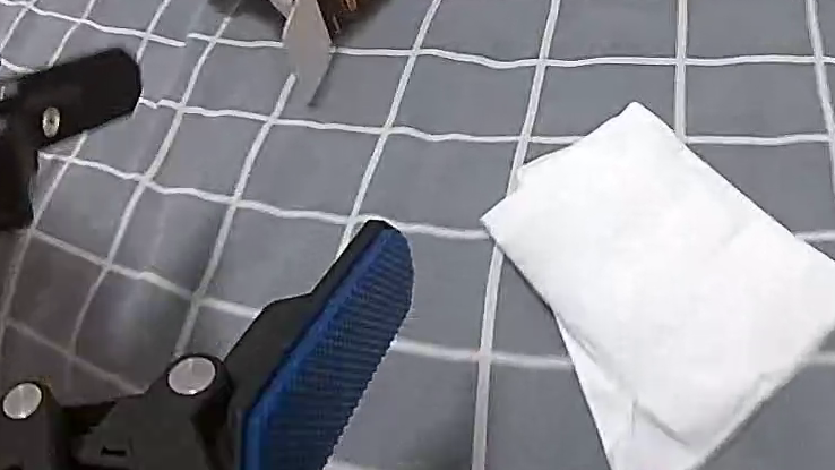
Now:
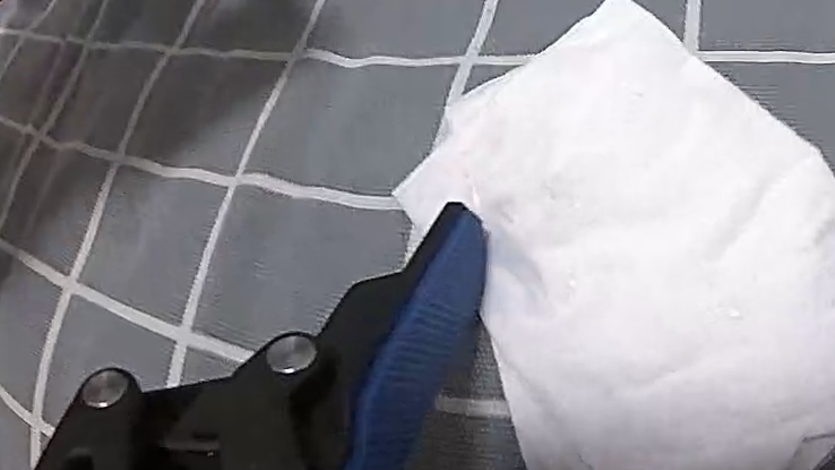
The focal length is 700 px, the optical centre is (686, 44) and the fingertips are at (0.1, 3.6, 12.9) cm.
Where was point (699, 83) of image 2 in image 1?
[692, 164]
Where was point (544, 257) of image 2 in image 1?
[590, 272]
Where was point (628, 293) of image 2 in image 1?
[649, 294]
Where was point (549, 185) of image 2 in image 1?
[593, 226]
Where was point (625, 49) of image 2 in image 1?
[642, 139]
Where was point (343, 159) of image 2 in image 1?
[438, 205]
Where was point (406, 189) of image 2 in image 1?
[488, 225]
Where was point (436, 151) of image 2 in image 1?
[505, 201]
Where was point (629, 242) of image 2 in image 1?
[649, 262]
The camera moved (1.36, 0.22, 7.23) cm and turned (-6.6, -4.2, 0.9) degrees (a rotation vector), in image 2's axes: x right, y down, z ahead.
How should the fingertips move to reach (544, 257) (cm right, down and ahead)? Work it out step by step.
Same point in image 1: (590, 272)
Lens distortion: small
With the camera's turn undone = (590, 272) rotated by (6.6, 4.2, -0.9) degrees = (647, 185)
Shift in x = 647 − 544 = 103 px
Pixels from centre = 647 − 686 = -39 px
Depth = (focal length × move right − pixels from centre × move ahead) ÷ shift = (700 × 1.36 − (-39) × 7.23) ÷ 103 = (952 − (-281.97)) ÷ 103 = 1233.97 ÷ 103 = 12.0 cm
Right of the camera ≈ -2.5 cm
Down from the camera ≈ 3.8 cm
Offset = (right, down, depth) − fingertips = (-2.5, 3.8, 12.0) − (0.1, 3.6, 12.9) = (-2.6, 0.2, -0.9) cm
Between the fingers? maybe
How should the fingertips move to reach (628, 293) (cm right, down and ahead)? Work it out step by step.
Same point in image 1: (649, 294)
Lens distortion: small
With the camera's turn undone = (649, 294) rotated by (6.6, 4.2, -0.9) degrees = (704, 206)
Shift in y = 206 − 293 = -87 px
Pixels from centre = 206 − 44 = 162 px
Depth = (focal length × move down − pixels from centre × move ahead) ÷ shift = (700 × 0.22 − 162 × 7.23) ÷ (-87) = (154 − 1171.26) ÷ (-87) = -1017.26 ÷ (-87) = 11.7 cm
Right of the camera ≈ -1.0 cm
Down from the camera ≈ 4.4 cm
Offset = (right, down, depth) − fingertips = (-1.0, 4.4, 11.7) − (0.1, 3.6, 12.9) = (-1.1, 0.8, -1.2) cm
Between the fingers? yes
